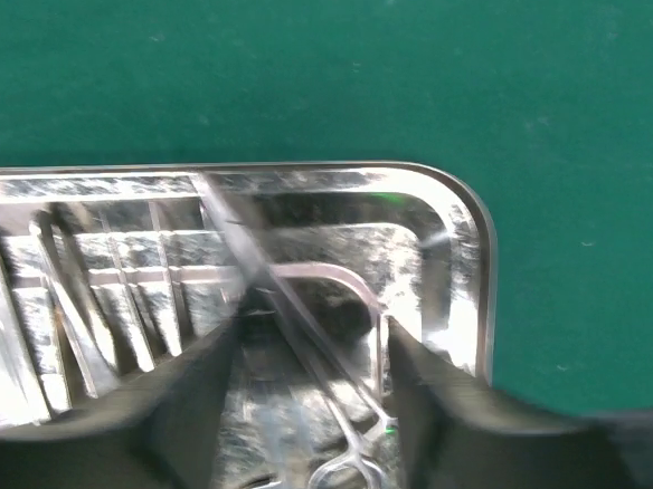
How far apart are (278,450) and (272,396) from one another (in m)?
0.023

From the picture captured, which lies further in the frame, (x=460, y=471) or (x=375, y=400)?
(x=375, y=400)

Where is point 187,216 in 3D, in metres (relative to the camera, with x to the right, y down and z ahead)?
(-0.046, -0.009, 0.145)

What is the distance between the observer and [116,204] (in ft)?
0.466

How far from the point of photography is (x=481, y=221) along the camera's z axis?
0.156m

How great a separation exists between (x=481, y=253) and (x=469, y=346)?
0.119 ft

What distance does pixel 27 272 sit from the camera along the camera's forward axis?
14.3cm

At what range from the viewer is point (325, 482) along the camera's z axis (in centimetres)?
16.9

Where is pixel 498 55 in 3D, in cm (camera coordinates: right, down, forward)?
(5.8, -6.4, 14.7)

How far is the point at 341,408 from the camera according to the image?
0.164 meters

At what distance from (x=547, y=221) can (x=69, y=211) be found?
6.53 inches

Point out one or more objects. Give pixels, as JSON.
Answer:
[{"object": "ring-handled forceps", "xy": [352, 442]}]

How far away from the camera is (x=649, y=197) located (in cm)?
16.2

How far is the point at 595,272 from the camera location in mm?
166

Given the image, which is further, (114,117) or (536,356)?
(536,356)

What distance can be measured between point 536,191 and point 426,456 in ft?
0.353

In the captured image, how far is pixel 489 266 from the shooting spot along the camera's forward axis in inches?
6.29

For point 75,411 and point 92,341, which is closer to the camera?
point 75,411
